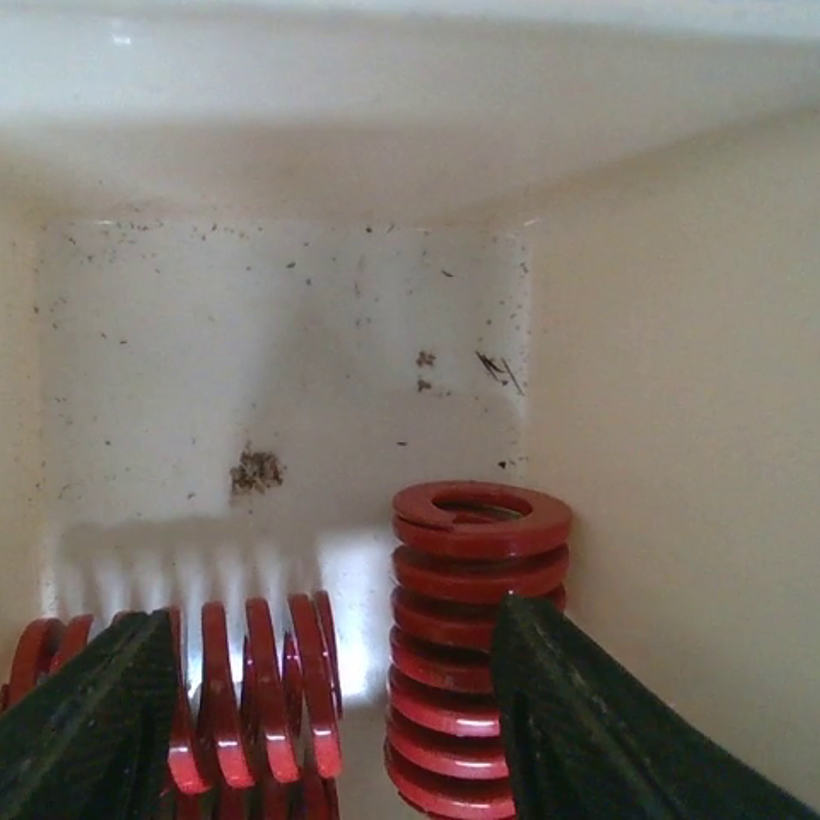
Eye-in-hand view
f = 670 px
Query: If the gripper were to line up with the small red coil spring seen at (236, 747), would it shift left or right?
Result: left
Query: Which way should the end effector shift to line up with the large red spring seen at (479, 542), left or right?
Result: right
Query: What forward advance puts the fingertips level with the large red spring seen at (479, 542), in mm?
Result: 18mm
